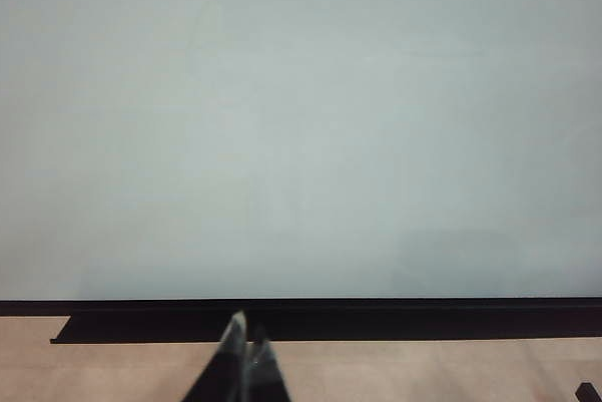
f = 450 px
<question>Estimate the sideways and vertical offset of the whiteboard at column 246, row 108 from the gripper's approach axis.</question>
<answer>You'd move 4.0cm to the left and 10.5cm down.</answer>
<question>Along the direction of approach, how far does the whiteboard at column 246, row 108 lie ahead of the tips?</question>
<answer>About 38.6cm, forward only.</answer>
